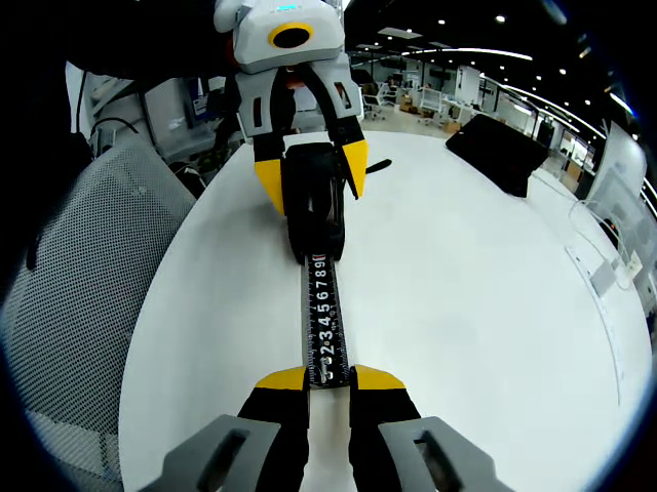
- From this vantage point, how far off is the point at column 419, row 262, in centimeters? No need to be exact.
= 18
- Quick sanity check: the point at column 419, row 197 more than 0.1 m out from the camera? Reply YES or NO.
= YES.
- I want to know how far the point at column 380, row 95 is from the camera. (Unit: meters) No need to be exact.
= 3.26
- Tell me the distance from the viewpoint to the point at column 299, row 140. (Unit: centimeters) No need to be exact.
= 44
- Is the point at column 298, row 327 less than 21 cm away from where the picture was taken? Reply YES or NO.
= YES.
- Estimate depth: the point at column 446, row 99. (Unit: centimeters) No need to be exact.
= 274
